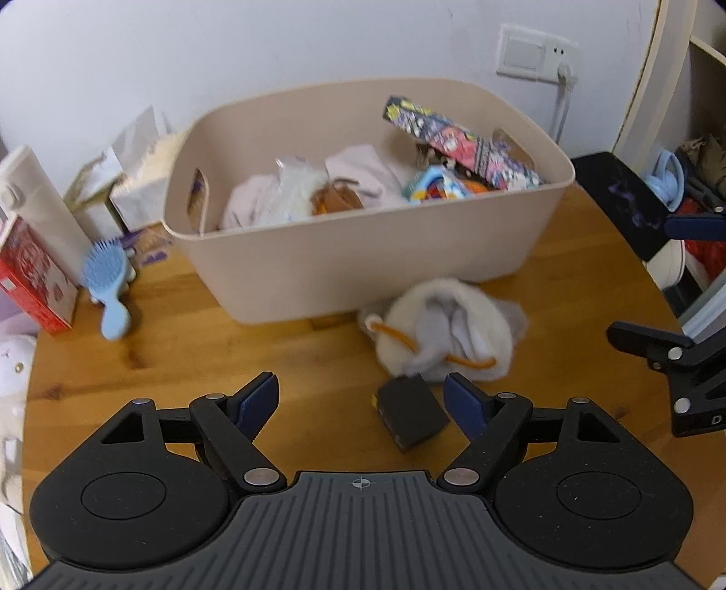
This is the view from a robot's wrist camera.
- Farther one, the smooth matt beige plastic bin near (363, 253) or point (496, 180)?
A. the smooth matt beige plastic bin near (363, 253)
B. point (496, 180)
- B
- Point (142, 338) is how far from the camera?
A. 26 cm
B. 50 cm
- A
- If I'm looking through this camera, how far away is the table near (182, 363)?
A. 25 cm
B. 37 cm
- A
- Say whether point (594, 110) is located less than 81 cm from the camera that shot this.
A. Yes
B. No
- A
- Which one's further back, the matt black box near (411, 415) or point (288, 176)?
A. point (288, 176)
B. the matt black box near (411, 415)
- A
- How much more distant than point (514, 210) is point (176, 366)?
A. 10 cm
B. 5 cm
- B
- Work out how far the smooth matt beige plastic bin near (363, 253) is from the matt black box near (411, 415).
A. 10 cm
B. 2 cm
C. 5 cm
D. 21 cm
- A
